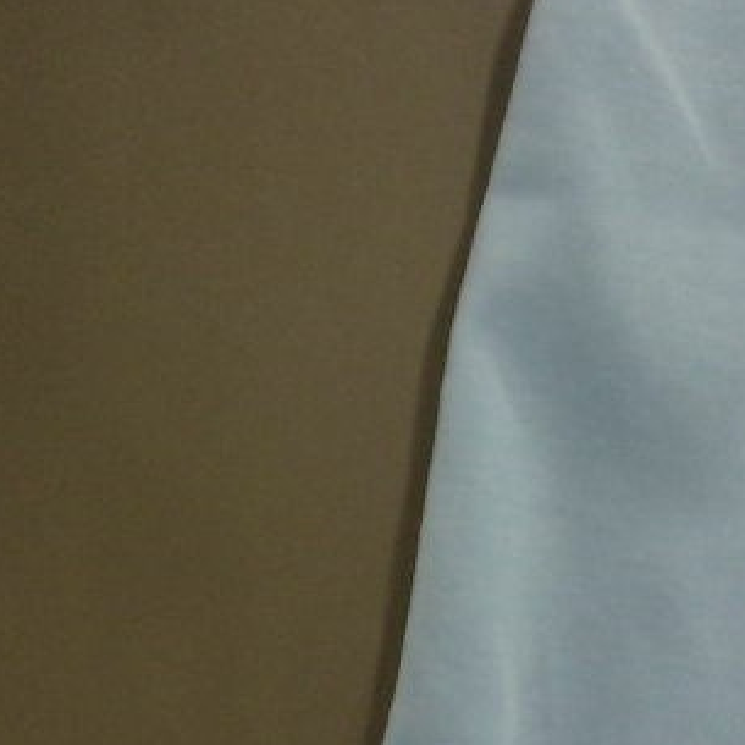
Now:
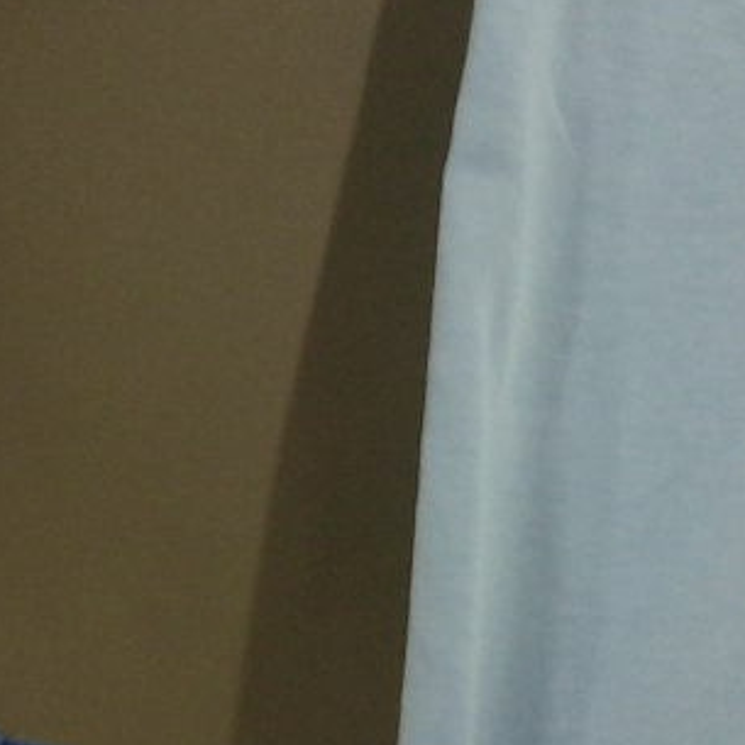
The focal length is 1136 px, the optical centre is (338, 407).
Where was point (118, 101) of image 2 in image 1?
[208, 127]
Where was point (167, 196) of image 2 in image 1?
[263, 239]
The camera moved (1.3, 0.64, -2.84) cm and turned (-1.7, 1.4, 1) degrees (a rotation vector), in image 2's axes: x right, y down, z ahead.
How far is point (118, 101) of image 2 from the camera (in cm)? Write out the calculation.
Same point in image 1: (208, 127)
Lens distortion: small
Without the rotation = (208, 127) rotated by (1.7, -1.4, -1) degrees = (173, 93)
Shift in x = 173 − 118 = 55 px
Pixels from centre = 173 − 338 = -165 px
Depth = (focal length × move right − pixels from centre × move ahead) / shift = (1136 × 1.3 − (-165) × (-2.84)) / 55 = (1476.8 − 468.6) / 55 = 1008.2 / 55 = 18.3 cm
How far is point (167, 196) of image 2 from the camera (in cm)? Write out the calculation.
Same point in image 1: (263, 239)
Lens distortion: small
Without the rotation = (263, 239) rotated by (1.7, -1.4, -1) degrees = (231, 206)
Shift in x = 231 − 167 = 64 px
Pixels from centre = 231 − 338 = -107 px
Depth = (focal length × move right − pixels from centre × move ahead) / shift = (1136 × 1.3 − (-107) × (-2.84)) / 64 = (1476.8 − 303.88) / 64 = 1172.92 / 64 = 18.3 cm
